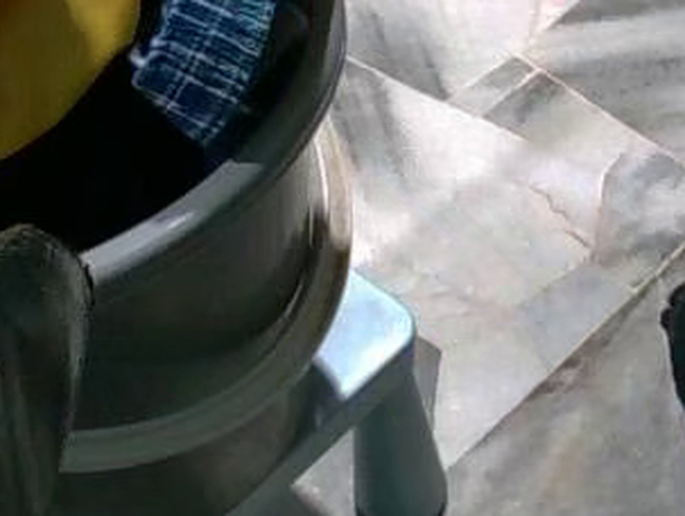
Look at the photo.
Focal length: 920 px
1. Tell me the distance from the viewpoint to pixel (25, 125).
29.6 cm
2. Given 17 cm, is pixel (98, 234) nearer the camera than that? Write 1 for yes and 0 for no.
0
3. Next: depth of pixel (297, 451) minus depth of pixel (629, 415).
-26.2 cm
